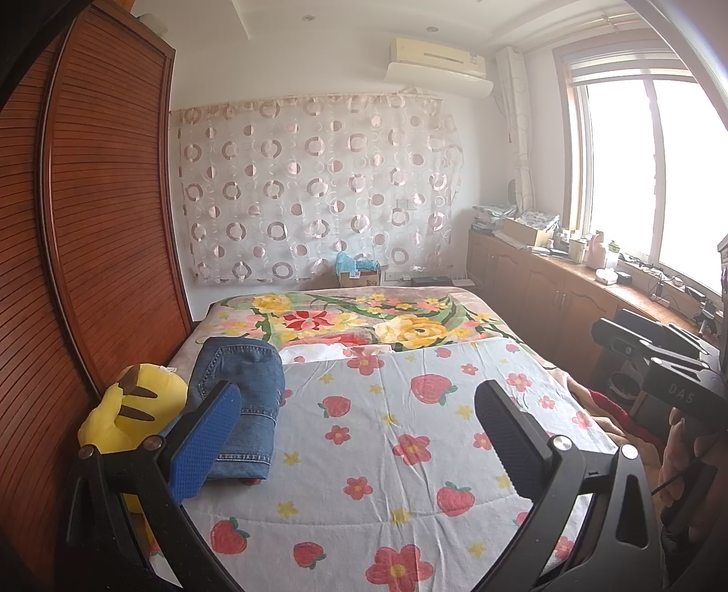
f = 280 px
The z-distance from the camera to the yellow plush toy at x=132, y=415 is 17.3 inches.
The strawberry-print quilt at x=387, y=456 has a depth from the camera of 13.3 inches.
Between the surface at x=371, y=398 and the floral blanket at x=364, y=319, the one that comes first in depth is the surface at x=371, y=398.
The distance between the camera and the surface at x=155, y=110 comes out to 28.8 inches.
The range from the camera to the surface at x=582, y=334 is 44.9 inches.
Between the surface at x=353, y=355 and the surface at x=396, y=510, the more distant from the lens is the surface at x=353, y=355.
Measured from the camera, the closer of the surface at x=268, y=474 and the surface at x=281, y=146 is the surface at x=268, y=474.
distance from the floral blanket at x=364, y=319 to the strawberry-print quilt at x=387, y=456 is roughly 38.2 inches
